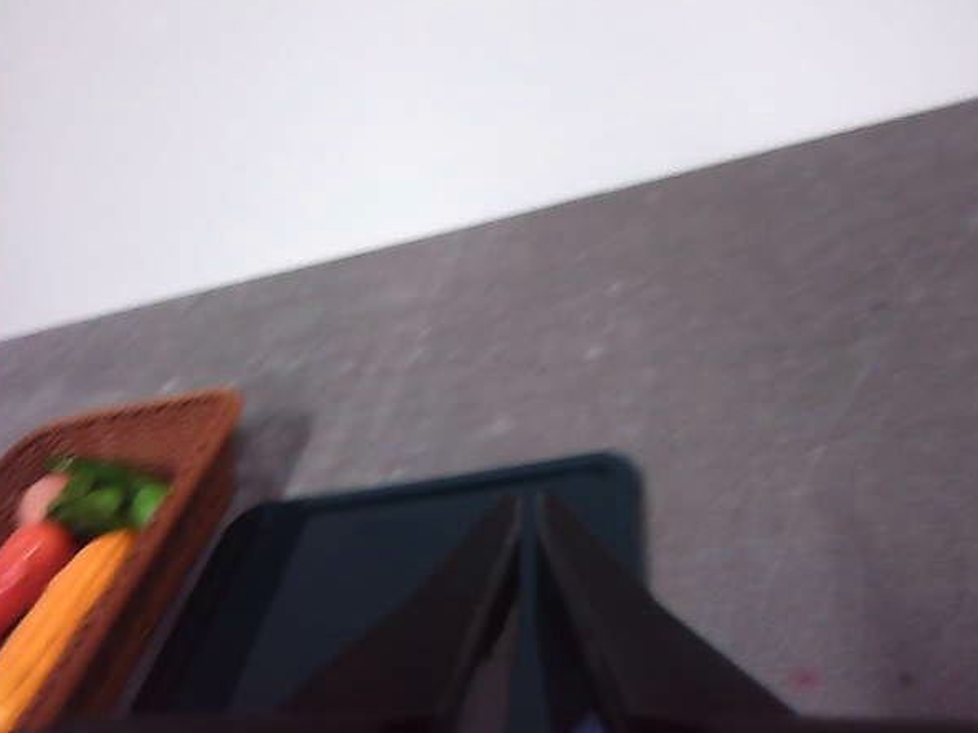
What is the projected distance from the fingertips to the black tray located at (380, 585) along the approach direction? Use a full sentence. The along-axis distance from the fingertips to the black tray located at (380, 585) works out to 22.9 centimeters.
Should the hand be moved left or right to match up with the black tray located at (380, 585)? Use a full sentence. Compared with the jaws, the black tray located at (380, 585) is off to the left.
